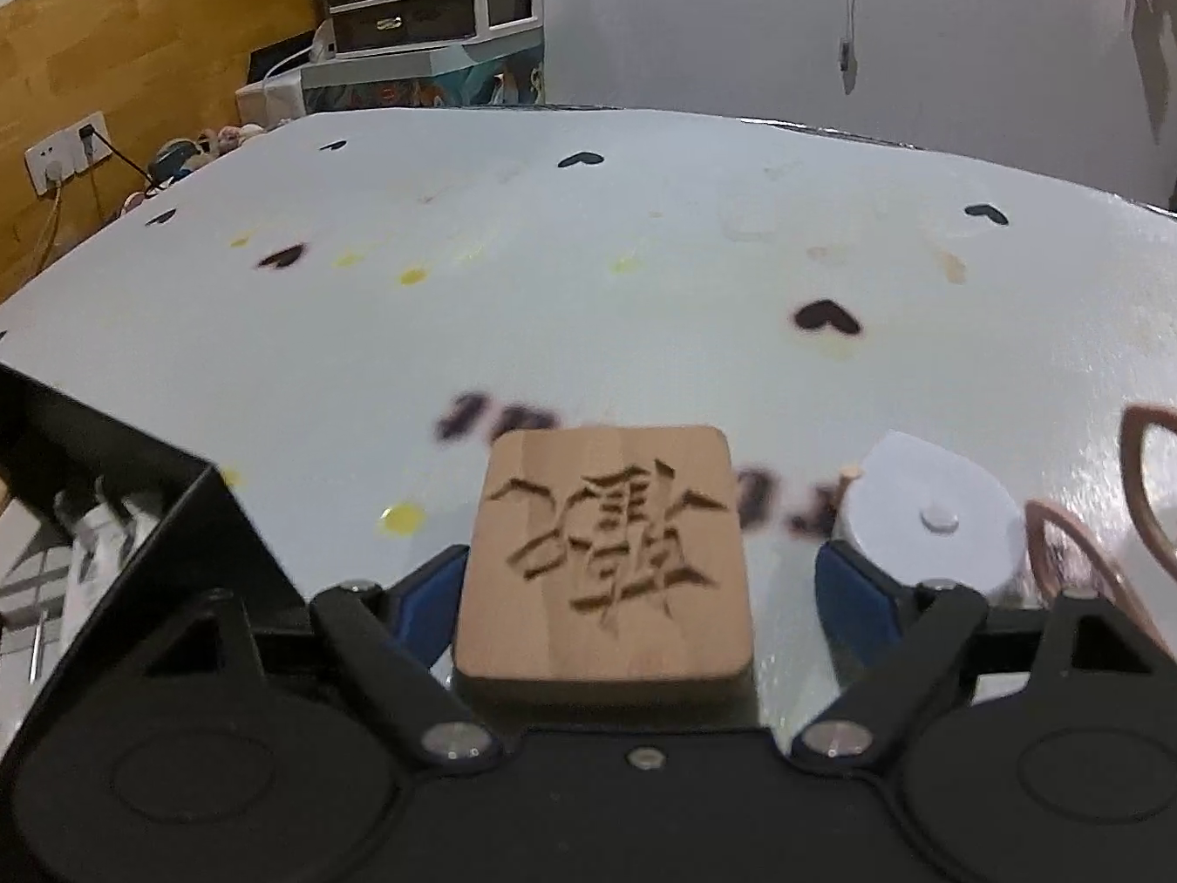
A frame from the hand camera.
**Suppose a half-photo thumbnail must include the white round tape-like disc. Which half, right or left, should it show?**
Right.

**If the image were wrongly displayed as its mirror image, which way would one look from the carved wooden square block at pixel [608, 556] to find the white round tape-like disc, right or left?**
Left.

